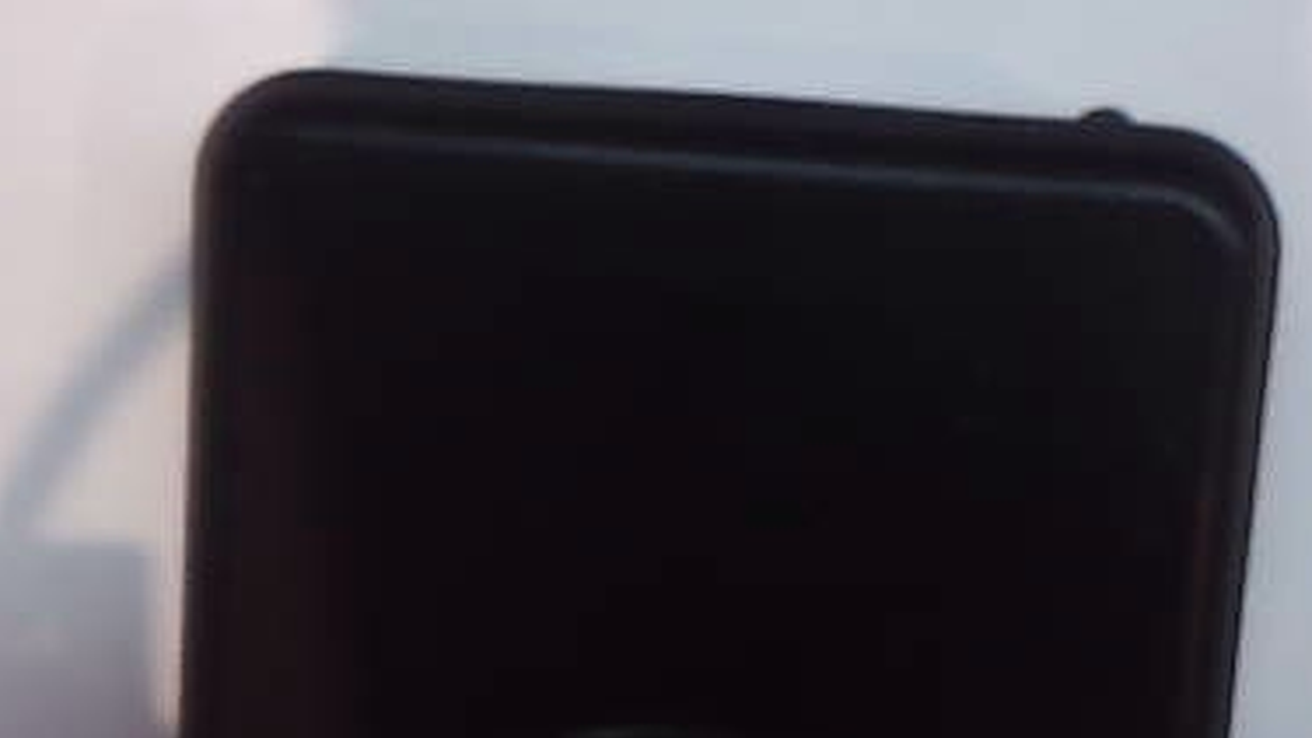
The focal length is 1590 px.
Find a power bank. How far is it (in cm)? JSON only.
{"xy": [729, 669], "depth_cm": 10.0}
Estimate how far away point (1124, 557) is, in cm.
10.0
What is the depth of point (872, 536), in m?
0.099
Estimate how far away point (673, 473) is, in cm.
10.0
